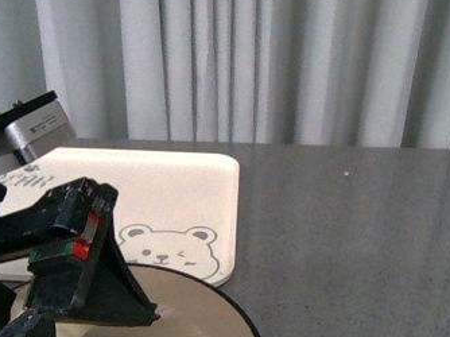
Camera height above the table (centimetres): 30
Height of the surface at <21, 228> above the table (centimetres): 16
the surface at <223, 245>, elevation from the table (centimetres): 0
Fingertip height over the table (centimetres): 23
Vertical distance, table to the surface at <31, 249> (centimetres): 15
